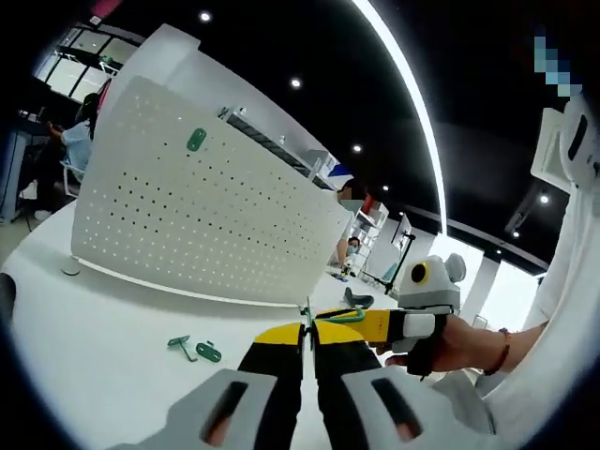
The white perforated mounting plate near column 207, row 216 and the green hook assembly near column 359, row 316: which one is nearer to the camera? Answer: The green hook assembly.
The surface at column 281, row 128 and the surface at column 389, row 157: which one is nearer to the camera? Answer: The surface at column 281, row 128.
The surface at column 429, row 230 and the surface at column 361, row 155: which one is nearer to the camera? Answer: The surface at column 361, row 155.
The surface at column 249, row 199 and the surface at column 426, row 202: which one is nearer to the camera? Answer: The surface at column 249, row 199.
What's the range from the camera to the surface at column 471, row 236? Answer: ~4.15 m.
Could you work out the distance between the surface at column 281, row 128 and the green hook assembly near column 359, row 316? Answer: ~3.32 m.
